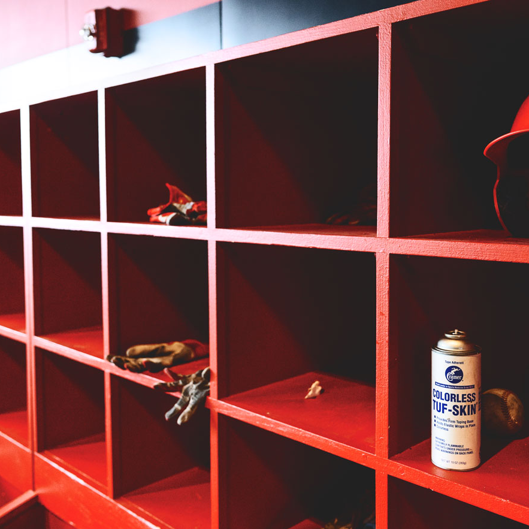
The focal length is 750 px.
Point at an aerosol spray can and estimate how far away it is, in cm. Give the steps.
Location: (456, 402)
Opposite edges: (456, 469), (457, 329)
Span in pixels = √((457 - 456)² + (469 - 329)²) = 140 px
Physical span ≈ 18.9 cm
Distance = focal length × physical span / span in pixels = 750 × 18.9 / 140 = 101.2 cm
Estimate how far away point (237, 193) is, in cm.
130.2
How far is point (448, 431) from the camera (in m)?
1.010
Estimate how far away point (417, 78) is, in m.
1.048
